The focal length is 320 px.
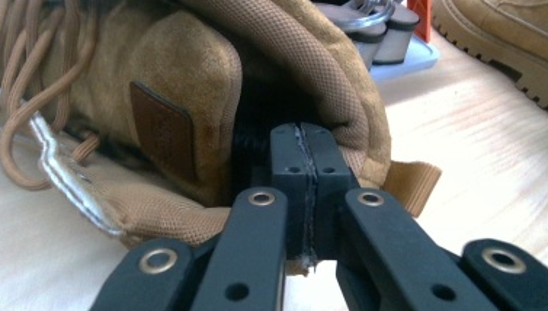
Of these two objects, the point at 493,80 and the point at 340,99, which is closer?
the point at 340,99

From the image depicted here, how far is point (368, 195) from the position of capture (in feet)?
0.26

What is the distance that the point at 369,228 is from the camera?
66 millimetres

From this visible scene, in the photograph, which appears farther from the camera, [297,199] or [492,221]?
[492,221]

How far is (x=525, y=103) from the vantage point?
0.39 m

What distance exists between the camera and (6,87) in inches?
6.93

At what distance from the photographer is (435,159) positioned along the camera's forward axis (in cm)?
29.3

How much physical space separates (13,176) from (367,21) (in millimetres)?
277

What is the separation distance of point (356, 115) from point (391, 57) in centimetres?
27.4

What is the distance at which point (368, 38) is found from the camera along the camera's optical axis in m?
0.29

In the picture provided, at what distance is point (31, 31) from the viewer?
168mm

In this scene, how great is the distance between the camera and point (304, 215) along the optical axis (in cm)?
8.7

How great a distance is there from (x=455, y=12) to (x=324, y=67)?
17.42 inches

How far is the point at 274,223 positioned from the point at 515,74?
48.4cm

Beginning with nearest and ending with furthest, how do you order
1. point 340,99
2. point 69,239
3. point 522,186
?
point 340,99 → point 69,239 → point 522,186

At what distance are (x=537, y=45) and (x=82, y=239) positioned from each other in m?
0.50

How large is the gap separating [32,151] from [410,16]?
0.36 meters

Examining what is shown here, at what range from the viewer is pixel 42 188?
0.662ft

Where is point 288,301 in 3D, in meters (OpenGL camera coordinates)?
(0.009, -0.089, -0.190)

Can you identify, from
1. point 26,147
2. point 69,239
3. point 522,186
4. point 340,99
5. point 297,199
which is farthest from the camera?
point 522,186

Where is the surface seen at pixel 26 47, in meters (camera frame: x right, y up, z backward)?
(-0.135, 0.059, -0.171)

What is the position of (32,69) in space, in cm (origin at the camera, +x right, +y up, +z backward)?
(-13.2, 4.7, -17.1)

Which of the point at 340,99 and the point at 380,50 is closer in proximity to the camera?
the point at 340,99
